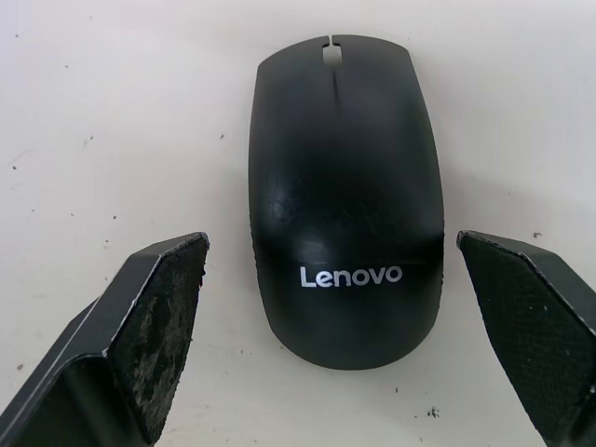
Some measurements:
Q1. Length of the straight line joining the spot at (579,295) and the mouse cover at (344,186)?
A) 2.2 inches B) 1.5 inches
A1. A) 2.2 inches

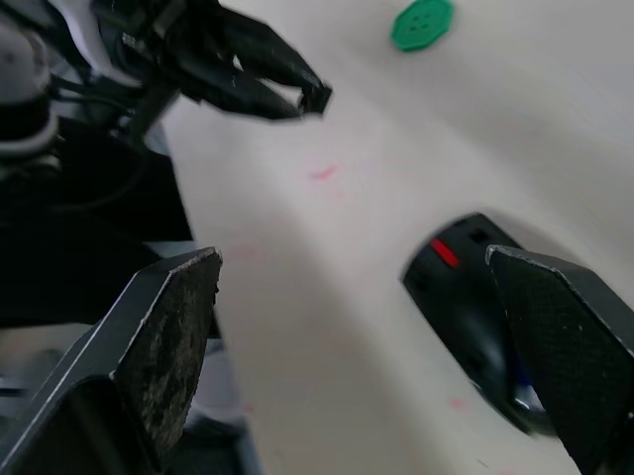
Q2. Length of the straight line joining the spot at (145,327) and the green disc at (422,23)?
A) 6.1 inches B) 11.5 inches
A2. B) 11.5 inches

